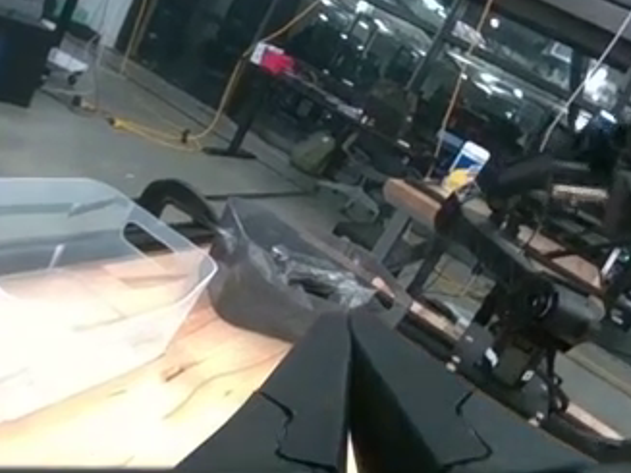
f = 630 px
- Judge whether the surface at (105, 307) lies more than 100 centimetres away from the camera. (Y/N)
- N
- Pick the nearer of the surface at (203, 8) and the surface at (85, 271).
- The surface at (85, 271)
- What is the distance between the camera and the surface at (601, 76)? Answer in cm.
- Around 366 centimetres
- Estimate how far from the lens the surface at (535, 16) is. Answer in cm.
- Around 375 centimetres
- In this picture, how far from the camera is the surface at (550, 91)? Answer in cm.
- Around 374 centimetres
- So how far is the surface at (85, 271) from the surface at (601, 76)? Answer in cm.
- Around 375 centimetres
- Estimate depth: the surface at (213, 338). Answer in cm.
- Around 55 centimetres
